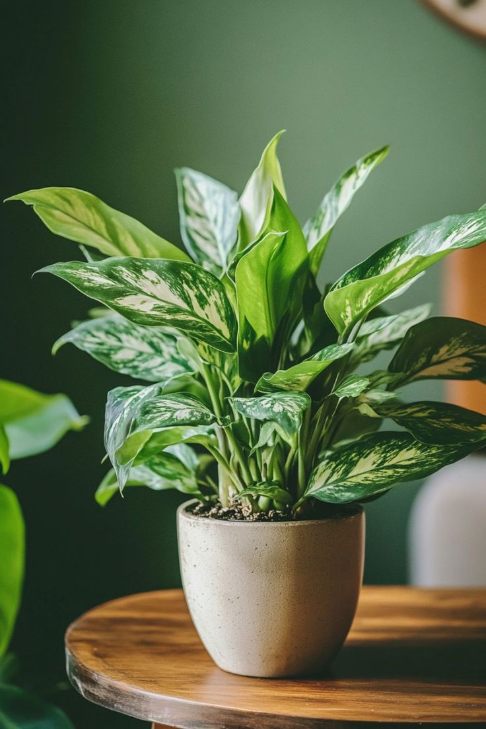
The picture puts the green leaf seen at x=158, y=294 at a depth of 86.6 cm.
The distance between the lens and the beige planter is 91.5 cm.
The distance from the camera to the pot rim is 91.3 cm.
